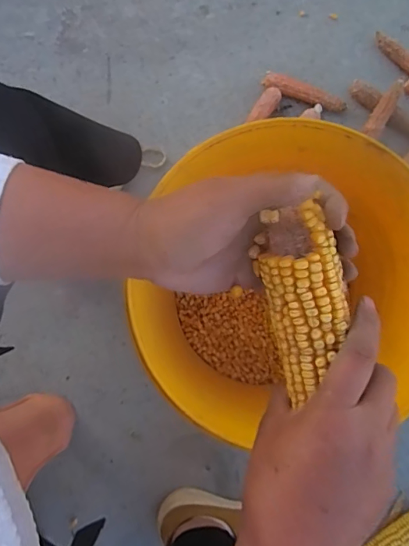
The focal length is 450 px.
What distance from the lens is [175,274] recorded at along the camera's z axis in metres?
0.281

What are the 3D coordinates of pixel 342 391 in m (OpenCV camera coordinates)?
(0.077, 0.065, 0.254)

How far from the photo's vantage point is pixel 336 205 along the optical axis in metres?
0.262

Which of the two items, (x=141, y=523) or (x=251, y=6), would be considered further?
(x=251, y=6)

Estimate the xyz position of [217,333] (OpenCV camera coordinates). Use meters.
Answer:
(0.020, 0.082, 0.642)

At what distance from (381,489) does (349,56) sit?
28.89 inches

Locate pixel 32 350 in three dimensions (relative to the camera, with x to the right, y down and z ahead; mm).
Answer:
(-256, 112, 715)

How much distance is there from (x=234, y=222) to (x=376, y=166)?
248 mm

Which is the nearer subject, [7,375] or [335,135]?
[335,135]

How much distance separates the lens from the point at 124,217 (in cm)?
26.4

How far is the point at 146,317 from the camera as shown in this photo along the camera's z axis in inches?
17.45

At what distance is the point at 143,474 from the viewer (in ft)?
2.344

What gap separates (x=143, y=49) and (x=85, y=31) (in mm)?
107

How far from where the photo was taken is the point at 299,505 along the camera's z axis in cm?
25.1

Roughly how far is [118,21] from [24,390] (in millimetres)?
636

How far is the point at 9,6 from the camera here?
777 mm

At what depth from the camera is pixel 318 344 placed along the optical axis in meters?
0.268

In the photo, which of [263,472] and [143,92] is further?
[143,92]

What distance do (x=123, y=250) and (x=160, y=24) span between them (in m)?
0.658

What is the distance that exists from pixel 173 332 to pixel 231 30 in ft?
1.840

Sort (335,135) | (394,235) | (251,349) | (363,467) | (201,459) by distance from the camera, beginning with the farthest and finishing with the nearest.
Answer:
(201,459) → (251,349) → (394,235) → (335,135) → (363,467)

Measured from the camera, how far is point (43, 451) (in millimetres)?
652

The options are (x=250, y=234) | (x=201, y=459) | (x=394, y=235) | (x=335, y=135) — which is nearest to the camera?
(x=250, y=234)
